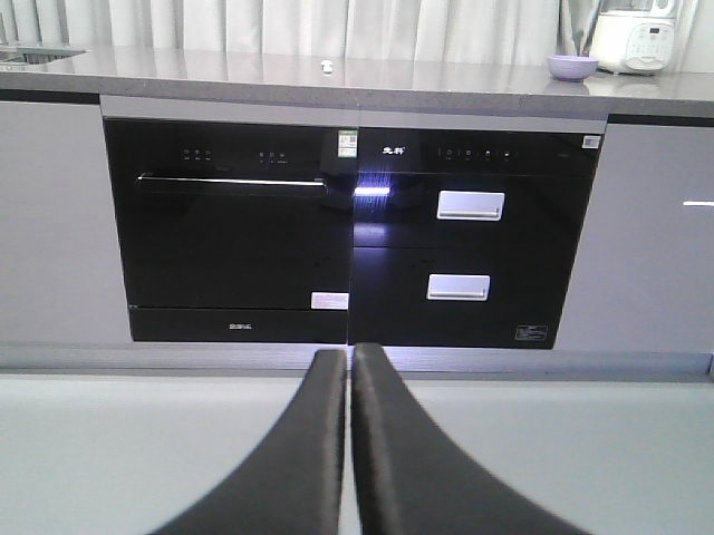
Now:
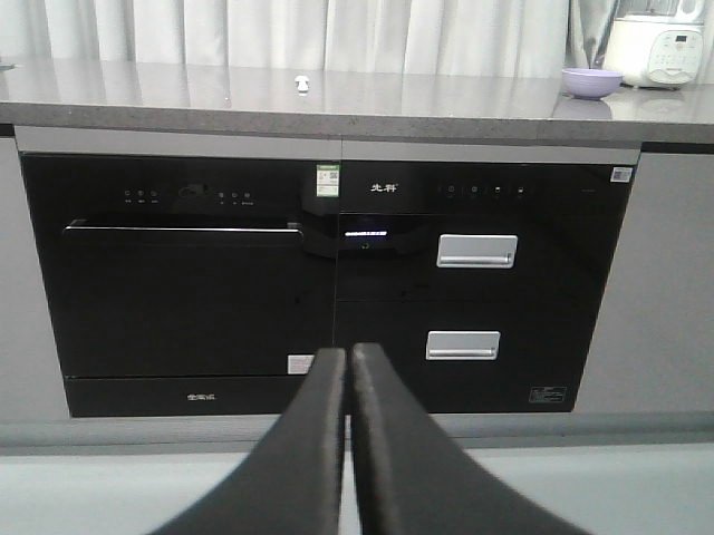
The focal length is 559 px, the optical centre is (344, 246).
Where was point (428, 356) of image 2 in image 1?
[430, 296]
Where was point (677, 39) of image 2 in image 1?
[651, 31]
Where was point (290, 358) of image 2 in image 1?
[314, 295]
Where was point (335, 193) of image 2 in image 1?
[353, 154]
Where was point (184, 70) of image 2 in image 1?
[225, 56]
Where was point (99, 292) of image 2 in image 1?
[161, 234]
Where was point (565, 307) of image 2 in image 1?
[545, 255]
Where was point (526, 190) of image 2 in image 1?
[511, 154]
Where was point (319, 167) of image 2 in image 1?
[341, 132]
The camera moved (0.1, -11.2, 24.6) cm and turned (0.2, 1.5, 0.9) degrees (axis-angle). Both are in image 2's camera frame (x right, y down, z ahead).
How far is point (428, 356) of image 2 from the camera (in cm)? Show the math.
Same point in image 1: (430, 296)
Lens distortion: small
With the camera's turn undone = (430, 296) rotated by (-0.2, -1.5, -0.9) degrees = (416, 297)
Parallax in y = 297 − 356 = -59 px
Pixels from centre = 297 − 246 = 51 px
Depth = (focal length × move down − pixels from centre × move ahead) ÷ parallax = (559 × (-11.2) − 51 × 24.6) ÷ (-59) = (-6260.8 − 1254.6) ÷ (-59) = -7515.4 ÷ (-59) = 127.4 cm
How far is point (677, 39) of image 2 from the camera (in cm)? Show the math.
Same point in image 1: (651, 31)
Lens distortion: small
With the camera's turn undone = (651, 31) rotated by (-0.2, -1.5, -0.9) degrees = (628, 32)
Parallax in x = 628 − 677 = -49 px
Pixels from centre = 628 − 344 = 284 px
Depth = (focal length × move right − pixels from centre × move ahead) ÷ parallax = (559 × 0.1 − 284 × 24.6) ÷ (-49) = (55.9 − 6986.4) ÷ (-49) = -6930.5 ÷ (-49) = 141.4 cm
